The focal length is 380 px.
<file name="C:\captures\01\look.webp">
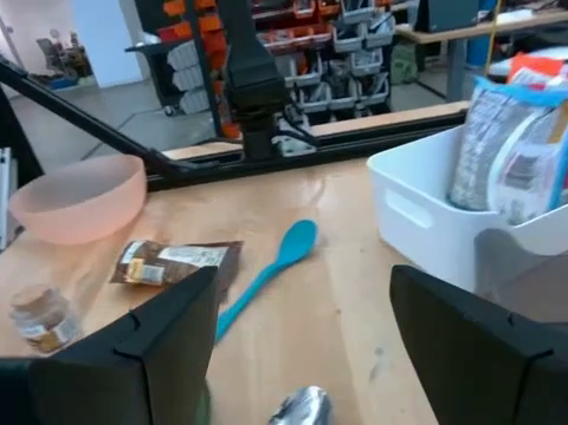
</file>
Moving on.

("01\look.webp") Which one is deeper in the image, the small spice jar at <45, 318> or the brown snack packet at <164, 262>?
The brown snack packet.
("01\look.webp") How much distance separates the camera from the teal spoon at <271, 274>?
365 mm.
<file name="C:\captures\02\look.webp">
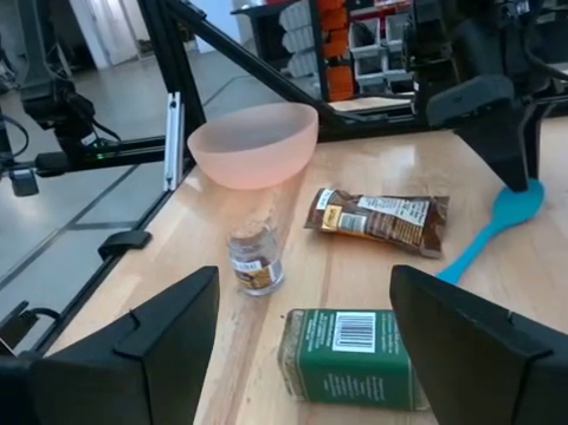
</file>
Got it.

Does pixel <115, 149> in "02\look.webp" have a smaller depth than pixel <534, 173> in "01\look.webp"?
No.
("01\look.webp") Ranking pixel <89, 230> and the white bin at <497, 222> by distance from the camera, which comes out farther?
Pixel <89, 230>.
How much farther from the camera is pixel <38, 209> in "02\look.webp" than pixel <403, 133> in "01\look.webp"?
2116 mm.
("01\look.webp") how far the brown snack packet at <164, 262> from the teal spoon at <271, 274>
105 mm.
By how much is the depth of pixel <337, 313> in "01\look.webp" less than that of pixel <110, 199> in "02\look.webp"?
2297 mm.
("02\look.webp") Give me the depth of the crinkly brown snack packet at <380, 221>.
349 mm.
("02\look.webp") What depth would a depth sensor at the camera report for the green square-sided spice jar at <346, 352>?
212 mm.
